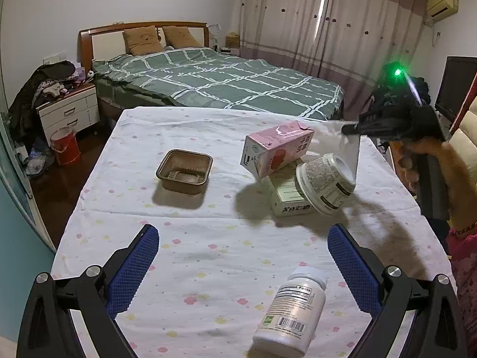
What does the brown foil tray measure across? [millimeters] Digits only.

77

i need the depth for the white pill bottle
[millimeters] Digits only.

136

